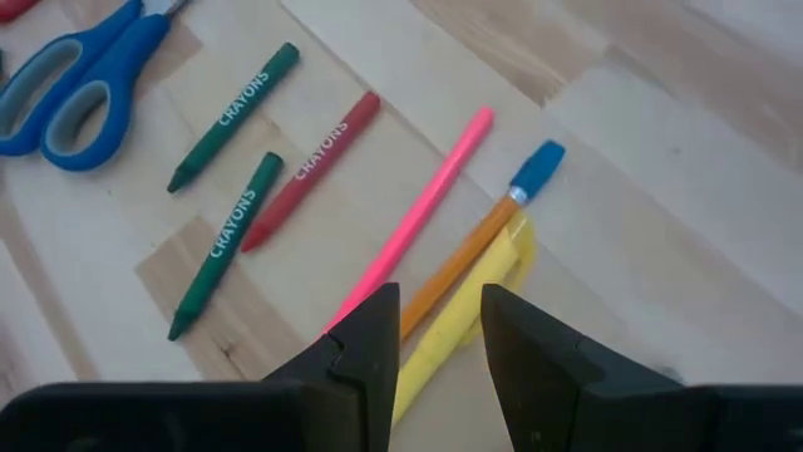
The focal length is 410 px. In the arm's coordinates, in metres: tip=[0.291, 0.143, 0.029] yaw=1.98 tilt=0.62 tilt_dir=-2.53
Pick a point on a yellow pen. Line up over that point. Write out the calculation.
Yellow pen: at (503, 265)
Where the gripper would land: (447, 306)
Gap right in the image ≈ 0.020 m
Gap up in the image ≈ 0.014 m
Image right, in the arm's axes = (cos(yaw), sin(yaw)) = (cos(1.98), sin(1.98)) = (-0.398, 0.917)
Image up, in the arm's axes = (-sin(yaw), cos(yaw)) = (-0.917, -0.398)
Move = gap right * image right + gap up * image up = 0.020 * (-0.398, 0.917) + 0.014 * (-0.917, -0.398) = (-0.021, 0.013) m
Target = tip + move = (0.291, 0.143) + (-0.021, 0.013) = (0.270, 0.156) m
Length of the move = sqrt((-0.021)^2 + 0.013^2) = 0.025 m
Lined up already (within 0.02 m)? 0.025 >= 0.02, so no
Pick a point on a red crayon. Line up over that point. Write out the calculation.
Red crayon: at (341, 137)
Where the gripper would land: (447, 306)
Gap right in the image ≈ -0.044 m
Gap up in the image ≈ 0.072 m
Image right, in the arm's axes = (cos(yaw), sin(yaw)) = (cos(1.98), sin(1.98)) = (-0.398, 0.917)
Image up, in the arm's axes = (-sin(yaw), cos(yaw)) = (-0.917, -0.398)
Move = gap right * image right + gap up * image up = -0.044 * (-0.398, 0.917) + 0.072 * (-0.917, -0.398) = (-0.049, -0.069) m
Target = tip + move = (0.291, 0.143) + (-0.049, -0.069) = (0.242, 0.074) m
Length of the move = sqrt((-0.049)^2 + (-0.069)^2) = 0.085 m
Lined up already (within 0.02 m)? 0.085 >= 0.02, so no
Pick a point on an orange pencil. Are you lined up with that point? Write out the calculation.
Orange pencil: at (540, 167)
Where the gripper would land: (447, 306)
Gap right in the image ≈ 0.037 m
Gap up in the image ≈ 0.053 m
Image right, in the arm's axes = (cos(yaw), sin(yaw)) = (cos(1.98), sin(1.98)) = (-0.398, 0.917)
Image up, in the arm's axes = (-sin(yaw), cos(yaw)) = (-0.917, -0.398)
Move = gap right * image right + gap up * image up = 0.037 * (-0.398, 0.917) + 0.053 * (-0.917, -0.398) = (-0.063, 0.013) m
Target = tip + move = (0.291, 0.143) + (-0.063, 0.013) = (0.228, 0.156) m
Length of the move = sqrt((-0.063)^2 + 0.013^2) = 0.064 m
Lined up (within 0.02 m)? 0.064 >= 0.02, so no
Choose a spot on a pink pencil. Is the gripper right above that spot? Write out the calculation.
Pink pencil: at (422, 214)
Where the gripper would land: (447, 306)
Gap right in the image ≈ -0.009 m
Gap up in the image ≈ 0.037 m
Image right, in the arm's axes = (cos(yaw), sin(yaw)) = (cos(1.98), sin(1.98)) = (-0.398, 0.917)
Image up, in the arm's axes = (-sin(yaw), cos(yaw)) = (-0.917, -0.398)
Move = gap right * image right + gap up * image up = -0.009 * (-0.398, 0.917) + 0.037 * (-0.917, -0.398) = (-0.030, -0.023) m
Target = tip + move = (0.291, 0.143) + (-0.030, -0.023) = (0.261, 0.120) m
Length of the move = sqrt((-0.030)^2 + (-0.023)^2) = 0.038 m
Lined up (within 0.02 m)? 0.038 >= 0.02, so no
